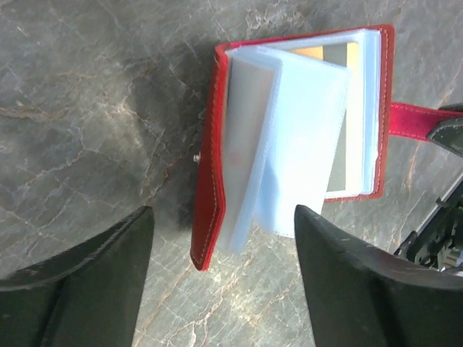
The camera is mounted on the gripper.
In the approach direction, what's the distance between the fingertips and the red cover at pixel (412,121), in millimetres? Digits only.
51
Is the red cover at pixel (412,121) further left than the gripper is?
No.
